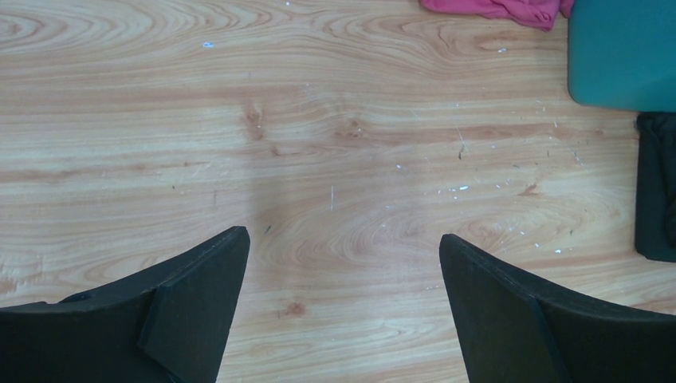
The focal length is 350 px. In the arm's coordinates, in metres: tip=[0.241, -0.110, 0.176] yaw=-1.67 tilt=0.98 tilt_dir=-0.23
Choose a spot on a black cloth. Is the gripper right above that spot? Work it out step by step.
Black cloth: at (655, 124)
Going straight down, the gripper lands at: (311, 233)
Offset right in the image ≈ 0.371 m
Offset up in the image ≈ 0.122 m
Image right, in the arm's axes = (cos(yaw), sin(yaw)) = (cos(-1.67), sin(-1.67)) = (-0.099, -0.995)
Image up, in the arm's axes = (-sin(yaw), cos(yaw)) = (0.995, -0.099)
Move = offset right × image right + offset up × image up = 0.371 × (-0.099, -0.995) + 0.122 × (0.995, -0.099) = (0.085, -0.381) m
New position = tip + move = (0.241, -0.110) + (0.085, -0.381) = (0.326, -0.491) m
Length of the move = √(0.085² + (-0.381)²) = 0.390 m
Lined up (within 0.02 m)? 0.390 ≥ 0.02, so no
